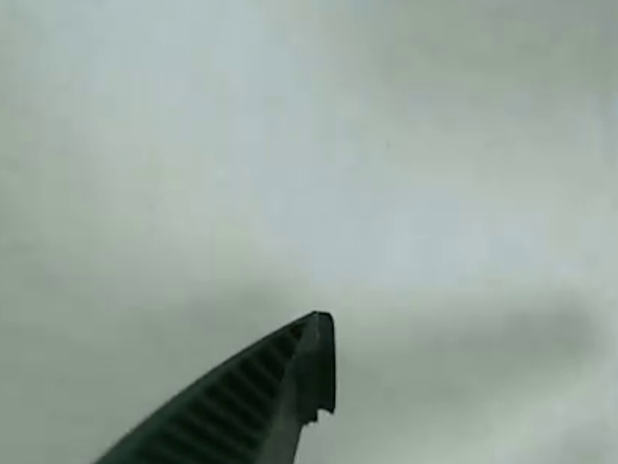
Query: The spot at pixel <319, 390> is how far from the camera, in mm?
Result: 117 millimeters.
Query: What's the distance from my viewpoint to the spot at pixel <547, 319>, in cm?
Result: 13.8 centimeters.
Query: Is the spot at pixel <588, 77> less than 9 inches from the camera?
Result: Yes.
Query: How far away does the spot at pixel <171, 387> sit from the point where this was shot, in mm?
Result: 142 millimeters.
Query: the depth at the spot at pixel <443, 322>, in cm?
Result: 14.0 centimeters.
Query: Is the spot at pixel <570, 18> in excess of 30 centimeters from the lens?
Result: No.
